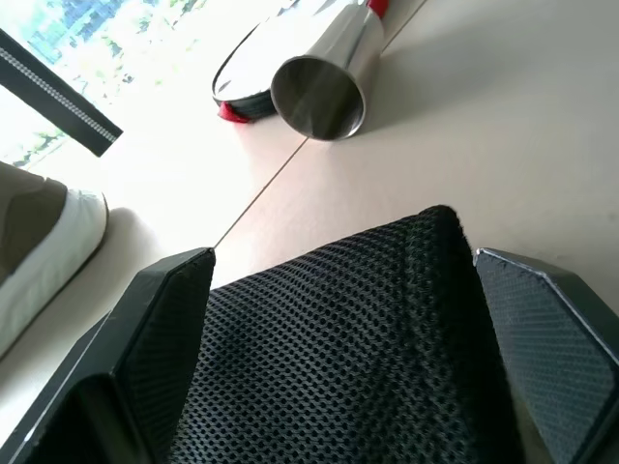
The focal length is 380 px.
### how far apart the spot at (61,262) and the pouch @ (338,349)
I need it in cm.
Roughly 34.7 cm.

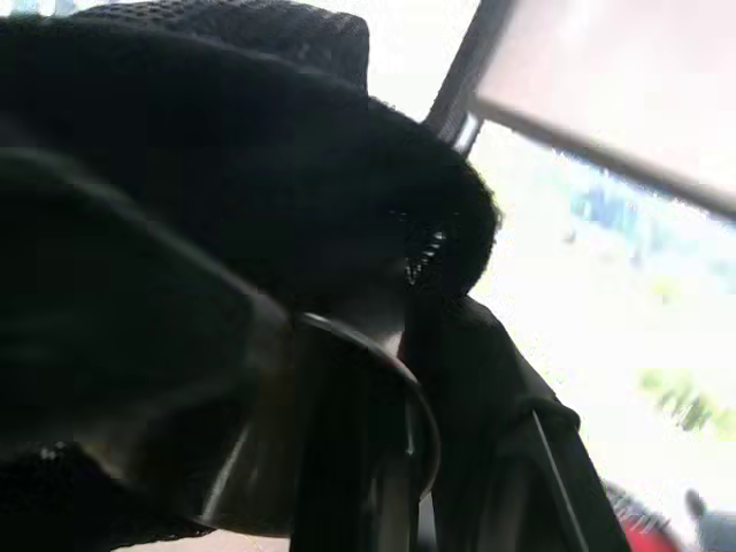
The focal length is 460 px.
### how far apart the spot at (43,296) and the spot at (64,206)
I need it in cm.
Roughly 1.4 cm.

